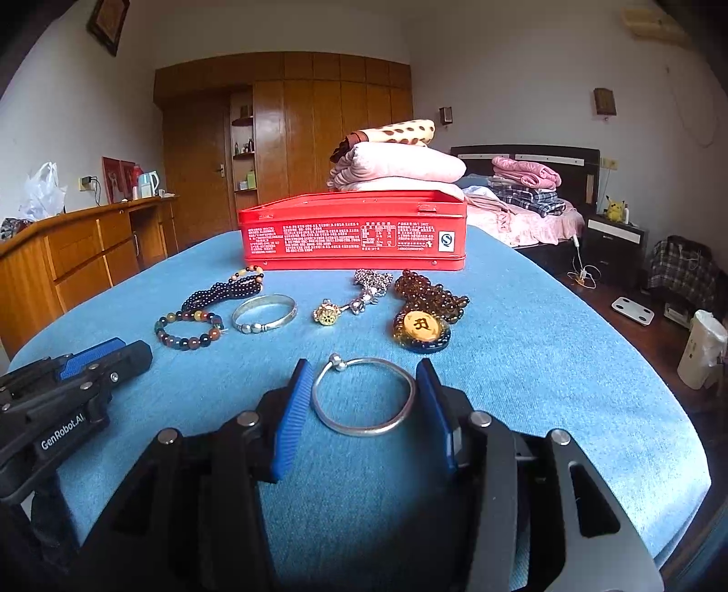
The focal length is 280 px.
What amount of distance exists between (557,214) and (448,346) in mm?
1926

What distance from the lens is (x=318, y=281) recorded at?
255 mm

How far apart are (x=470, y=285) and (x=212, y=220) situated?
4060 mm

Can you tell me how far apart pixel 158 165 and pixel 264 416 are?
13.420 ft

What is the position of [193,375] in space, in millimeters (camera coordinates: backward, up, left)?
(-132, -43, 97)

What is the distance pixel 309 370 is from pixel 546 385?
115mm

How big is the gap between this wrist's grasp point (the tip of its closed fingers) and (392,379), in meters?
0.012

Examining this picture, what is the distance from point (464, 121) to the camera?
273.2 cm

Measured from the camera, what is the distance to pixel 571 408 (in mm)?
96

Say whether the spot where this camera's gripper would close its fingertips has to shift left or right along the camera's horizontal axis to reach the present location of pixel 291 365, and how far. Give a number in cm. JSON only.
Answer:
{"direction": "left", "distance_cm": 4.0}

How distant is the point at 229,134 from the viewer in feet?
9.925

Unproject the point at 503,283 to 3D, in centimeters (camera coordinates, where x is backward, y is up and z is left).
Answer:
(-23.3, 1.3, -12.6)

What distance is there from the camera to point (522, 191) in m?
1.514

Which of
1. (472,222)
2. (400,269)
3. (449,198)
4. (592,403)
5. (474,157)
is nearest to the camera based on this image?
(592,403)

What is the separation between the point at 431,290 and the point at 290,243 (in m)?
0.160

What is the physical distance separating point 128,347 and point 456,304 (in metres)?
0.208

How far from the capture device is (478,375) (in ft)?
0.417

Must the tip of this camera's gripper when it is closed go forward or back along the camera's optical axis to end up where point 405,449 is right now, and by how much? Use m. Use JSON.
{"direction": "back", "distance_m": 0.037}

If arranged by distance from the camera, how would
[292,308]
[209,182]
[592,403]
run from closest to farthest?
[592,403] → [292,308] → [209,182]

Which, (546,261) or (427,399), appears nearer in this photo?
(427,399)

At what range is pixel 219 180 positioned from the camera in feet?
10.747

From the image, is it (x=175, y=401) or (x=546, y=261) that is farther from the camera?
(x=546, y=261)

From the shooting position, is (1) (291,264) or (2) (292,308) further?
(1) (291,264)

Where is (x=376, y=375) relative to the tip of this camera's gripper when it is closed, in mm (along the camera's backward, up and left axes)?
(-5, -1, -4)

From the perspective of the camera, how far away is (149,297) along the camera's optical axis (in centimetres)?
24.7

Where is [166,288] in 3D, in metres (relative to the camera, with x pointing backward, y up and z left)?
(-0.268, 0.012, 0.233)

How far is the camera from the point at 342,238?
0.893 ft
